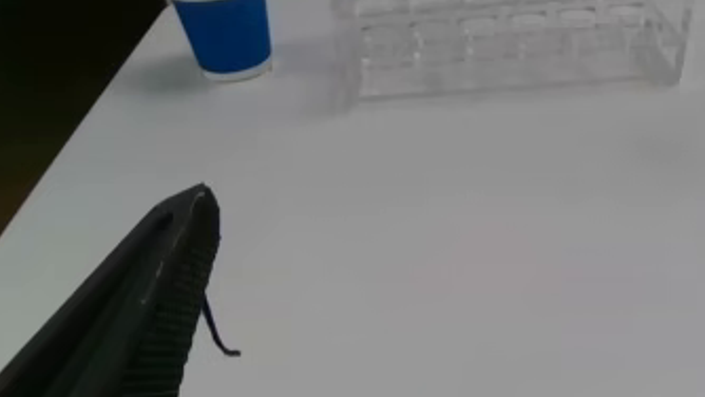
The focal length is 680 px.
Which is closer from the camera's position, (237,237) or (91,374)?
(91,374)

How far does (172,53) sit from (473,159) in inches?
12.27

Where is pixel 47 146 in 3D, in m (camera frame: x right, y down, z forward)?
(-0.920, -0.154, 2.173)

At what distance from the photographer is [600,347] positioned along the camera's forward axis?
298 millimetres

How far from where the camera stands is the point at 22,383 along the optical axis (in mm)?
80

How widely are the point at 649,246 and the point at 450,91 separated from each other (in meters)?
0.199

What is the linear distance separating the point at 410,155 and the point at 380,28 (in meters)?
0.099

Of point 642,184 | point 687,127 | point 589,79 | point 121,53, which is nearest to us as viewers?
point 642,184

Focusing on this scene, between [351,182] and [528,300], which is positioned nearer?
[528,300]

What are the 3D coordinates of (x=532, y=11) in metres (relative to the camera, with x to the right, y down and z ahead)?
(0.122, -0.126, 0.457)

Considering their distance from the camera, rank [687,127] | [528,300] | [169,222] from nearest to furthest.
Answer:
[169,222], [528,300], [687,127]

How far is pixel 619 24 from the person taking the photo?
1.497 ft

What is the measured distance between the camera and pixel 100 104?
1.809 ft

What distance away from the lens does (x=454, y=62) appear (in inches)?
19.00

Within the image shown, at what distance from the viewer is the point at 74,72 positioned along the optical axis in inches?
101.16

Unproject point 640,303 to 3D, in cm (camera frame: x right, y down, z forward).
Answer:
(13.8, 5.0, 31.3)

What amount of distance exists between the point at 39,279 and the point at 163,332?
33.3 cm

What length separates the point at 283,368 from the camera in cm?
31.6

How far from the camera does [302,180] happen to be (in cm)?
43.3

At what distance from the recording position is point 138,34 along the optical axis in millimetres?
2758

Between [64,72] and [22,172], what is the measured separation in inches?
25.21

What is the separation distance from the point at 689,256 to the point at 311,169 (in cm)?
23.0

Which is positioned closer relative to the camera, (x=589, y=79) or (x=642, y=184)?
(x=642, y=184)
